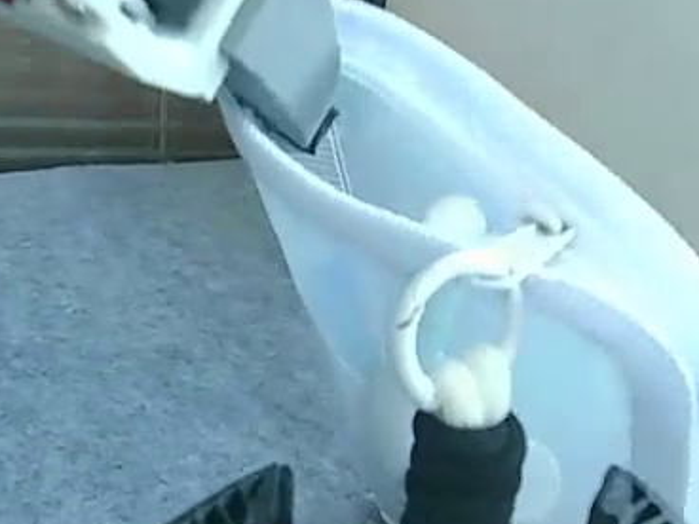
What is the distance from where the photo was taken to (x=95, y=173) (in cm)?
58.1

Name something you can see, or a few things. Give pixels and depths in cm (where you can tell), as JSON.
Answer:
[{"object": "black bead", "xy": [462, 504], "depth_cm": 13.1}, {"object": "white pull cord", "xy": [458, 297]}]

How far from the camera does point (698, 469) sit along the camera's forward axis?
5.69 inches

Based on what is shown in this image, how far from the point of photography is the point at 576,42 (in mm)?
601

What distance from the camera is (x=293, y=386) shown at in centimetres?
38.4

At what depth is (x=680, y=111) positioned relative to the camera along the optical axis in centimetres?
54.1

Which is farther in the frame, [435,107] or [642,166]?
[642,166]

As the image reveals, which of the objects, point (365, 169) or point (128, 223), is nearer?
point (365, 169)

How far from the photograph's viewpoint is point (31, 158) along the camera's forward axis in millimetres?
708

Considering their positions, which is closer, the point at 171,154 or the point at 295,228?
the point at 295,228

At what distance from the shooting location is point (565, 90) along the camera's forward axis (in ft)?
2.01

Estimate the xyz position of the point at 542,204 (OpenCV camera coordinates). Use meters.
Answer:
(0.033, -0.010, 0.147)

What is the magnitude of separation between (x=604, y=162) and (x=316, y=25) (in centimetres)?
46.4

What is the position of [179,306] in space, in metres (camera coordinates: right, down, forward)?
(-0.087, 0.023, 0.436)

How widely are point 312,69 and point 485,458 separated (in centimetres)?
8.2

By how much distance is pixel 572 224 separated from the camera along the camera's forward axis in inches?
5.65

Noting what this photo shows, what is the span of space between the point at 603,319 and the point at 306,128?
77 millimetres

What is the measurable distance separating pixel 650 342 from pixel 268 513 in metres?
0.06
